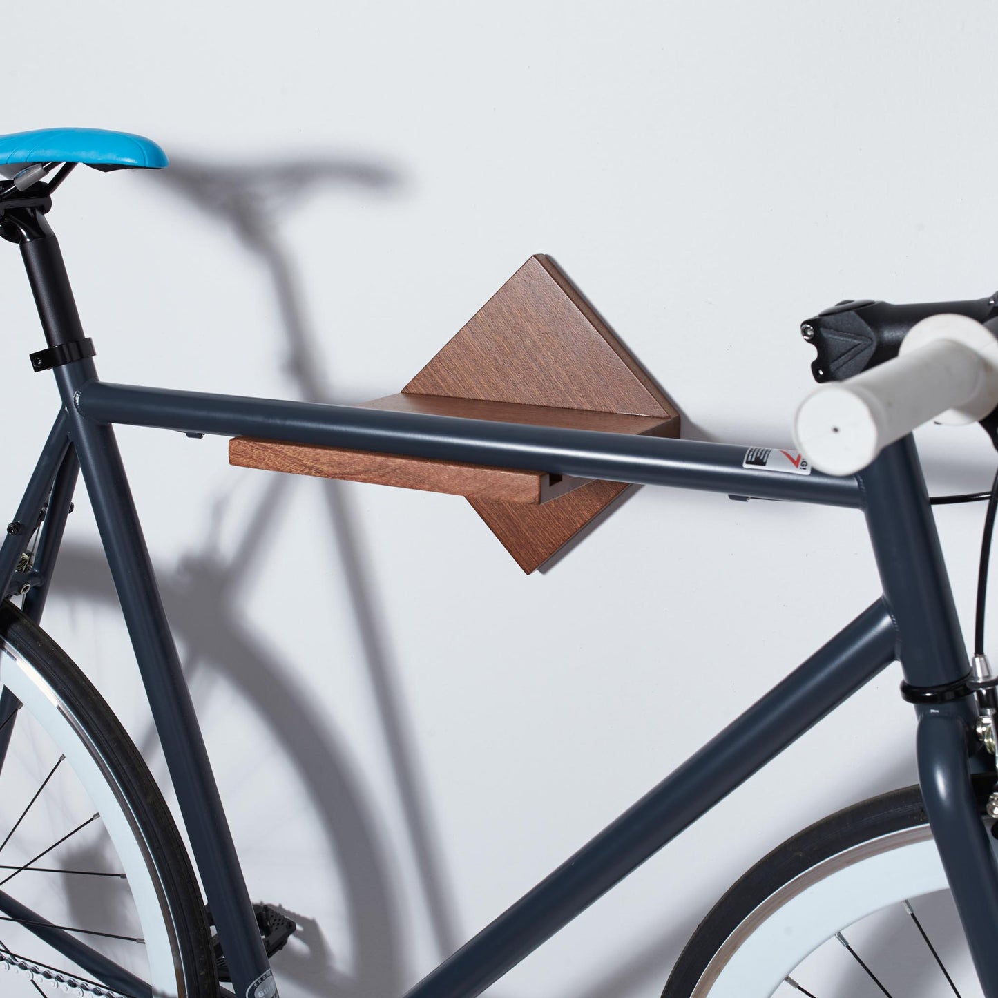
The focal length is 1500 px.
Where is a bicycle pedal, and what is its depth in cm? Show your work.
Pixel: (267, 932)
Edge pixels: (215, 955), (291, 919)
Size in pixels = sqrt((291 - 215)^2 + (955 - 919)^2) = 84 px
Real size: about 7.3 cm
Distance = focal length * real size / size in pixels = 1500 * 7.3 / 84 = 130.4 cm
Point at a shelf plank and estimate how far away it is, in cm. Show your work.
Pixel: (402, 470)
Edge pixels: (228, 449), (585, 482)
Size in pixels = sqrt((585 - 228)^2 + (482 - 449)^2) = 359 px
Real size: about 22.1 cm
Distance = focal length * real size / size in pixels = 1500 * 22.1 / 359 = 92.3 cm
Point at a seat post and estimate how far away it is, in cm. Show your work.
Pixel: (47, 276)
Edge pixels: (25, 208), (68, 342)
Size in pixels = sqrt((68 - 25)^2 + (342 - 208)^2) = 141 px
Real size: about 9.6 cm
Distance = focal length * real size / size in pixels = 1500 * 9.6 / 141 = 102.1 cm
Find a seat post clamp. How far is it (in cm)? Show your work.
Pixel: (63, 354)
Edge pixels: (31, 363), (93, 345)
Size in pixels = sqrt((93 - 31)^2 + (363 - 345)^2) = 65 px
Real size: about 4.4 cm
Distance = focal length * real size / size in pixels = 1500 * 4.4 / 65 = 101.5 cm
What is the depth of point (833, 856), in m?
0.87
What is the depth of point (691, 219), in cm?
99.0
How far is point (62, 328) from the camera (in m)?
1.03
